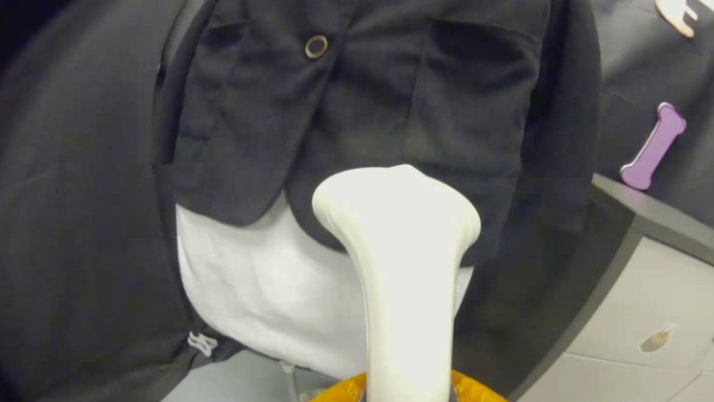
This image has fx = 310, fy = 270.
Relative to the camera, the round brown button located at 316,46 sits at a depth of 9.5 in.
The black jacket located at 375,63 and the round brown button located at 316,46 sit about 2.4 in from each other.
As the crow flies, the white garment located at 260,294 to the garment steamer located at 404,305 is 8.7 in.
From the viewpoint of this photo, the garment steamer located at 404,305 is 4.7 in away.
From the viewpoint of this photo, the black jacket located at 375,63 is 9.1 in away.
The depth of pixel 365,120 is 9.6 in.
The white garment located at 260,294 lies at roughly 11.6 in from the camera.
